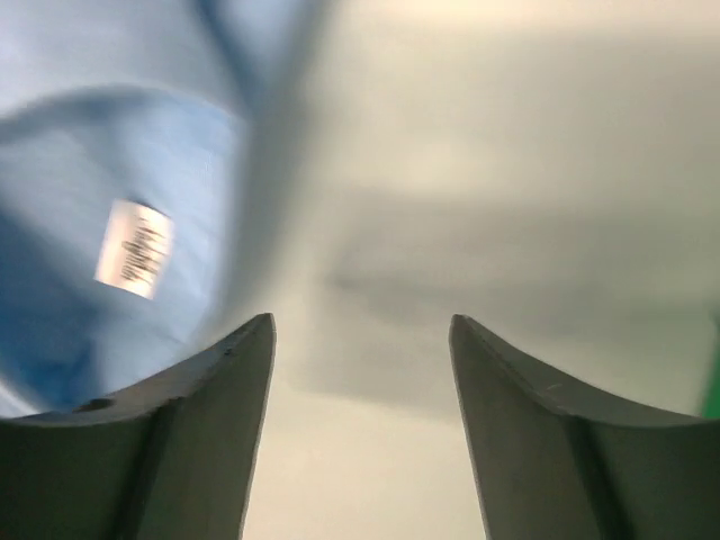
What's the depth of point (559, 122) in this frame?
157 millimeters
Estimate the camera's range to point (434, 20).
150 millimeters
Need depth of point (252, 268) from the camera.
183 millimeters
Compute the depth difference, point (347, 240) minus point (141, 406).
106 millimeters
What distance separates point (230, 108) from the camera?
160 millimeters
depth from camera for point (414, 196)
169 millimeters
